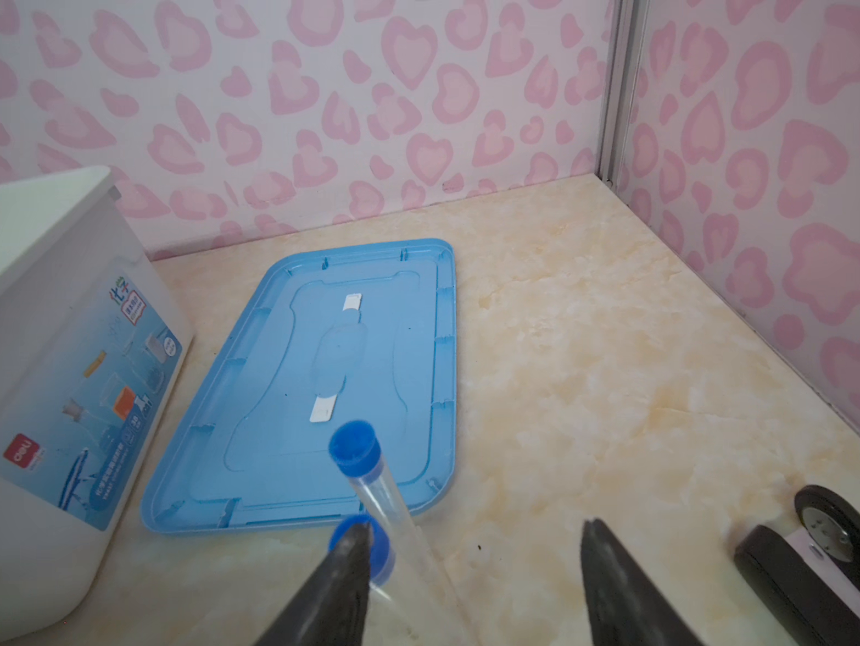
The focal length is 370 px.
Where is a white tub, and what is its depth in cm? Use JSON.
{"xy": [35, 273], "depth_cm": 24.7}
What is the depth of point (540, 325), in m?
0.387
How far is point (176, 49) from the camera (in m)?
0.449
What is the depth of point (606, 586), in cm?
7.6
